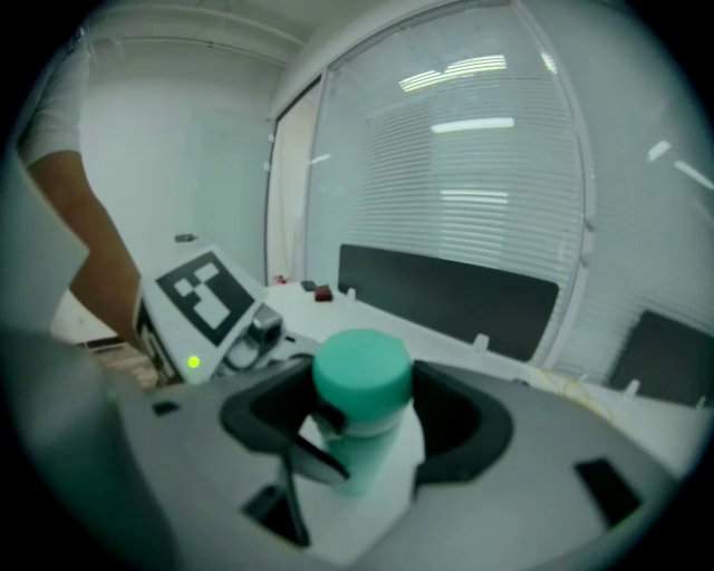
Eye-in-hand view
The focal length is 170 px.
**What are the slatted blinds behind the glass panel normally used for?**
Blocking light and providing privacy

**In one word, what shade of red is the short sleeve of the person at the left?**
White

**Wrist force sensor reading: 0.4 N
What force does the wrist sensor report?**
0.4 N

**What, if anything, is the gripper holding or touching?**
The gripper is holding an object with a round teal top between its black fingers.

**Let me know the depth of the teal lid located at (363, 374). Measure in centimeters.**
8

